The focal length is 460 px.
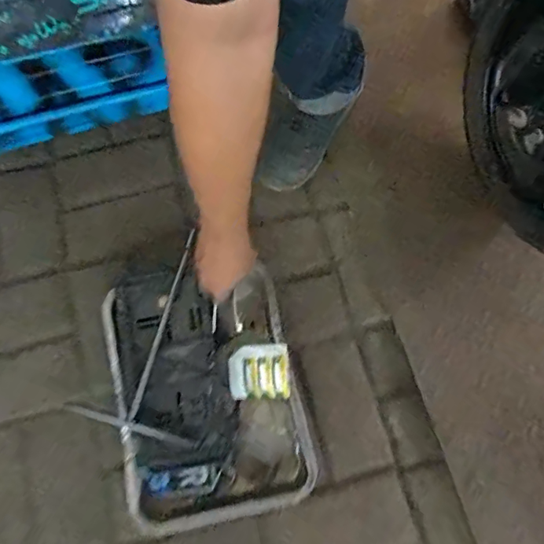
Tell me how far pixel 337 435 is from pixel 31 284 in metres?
0.548

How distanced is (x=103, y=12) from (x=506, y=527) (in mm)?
922

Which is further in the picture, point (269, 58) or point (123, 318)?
point (123, 318)

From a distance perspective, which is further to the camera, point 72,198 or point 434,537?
point 72,198

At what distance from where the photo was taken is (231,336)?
27.62 inches

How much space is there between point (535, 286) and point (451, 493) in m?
0.376

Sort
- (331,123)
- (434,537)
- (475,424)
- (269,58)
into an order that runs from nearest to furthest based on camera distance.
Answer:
(269,58) → (434,537) → (475,424) → (331,123)

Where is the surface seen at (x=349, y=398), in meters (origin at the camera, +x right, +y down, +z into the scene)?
(0.122, 0.200, 0.738)

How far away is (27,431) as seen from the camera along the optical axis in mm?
672

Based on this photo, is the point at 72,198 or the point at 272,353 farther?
the point at 72,198

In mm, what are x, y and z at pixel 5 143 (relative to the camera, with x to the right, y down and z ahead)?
(-463, -224, 780)

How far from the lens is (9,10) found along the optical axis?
634 mm

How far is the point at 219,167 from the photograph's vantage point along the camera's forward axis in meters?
0.403

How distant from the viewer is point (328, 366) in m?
0.752

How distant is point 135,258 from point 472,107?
23.07 inches

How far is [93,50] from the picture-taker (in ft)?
2.202

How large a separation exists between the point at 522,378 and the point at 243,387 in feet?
1.471

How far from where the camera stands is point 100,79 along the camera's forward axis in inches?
28.47

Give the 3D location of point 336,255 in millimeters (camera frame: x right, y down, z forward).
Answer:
(109, -28, 791)

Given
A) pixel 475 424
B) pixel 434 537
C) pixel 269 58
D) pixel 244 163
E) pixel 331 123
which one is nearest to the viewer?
pixel 269 58

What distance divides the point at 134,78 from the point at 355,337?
21.86 inches

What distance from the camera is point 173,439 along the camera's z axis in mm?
647

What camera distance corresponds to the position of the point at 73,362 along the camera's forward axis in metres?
0.694
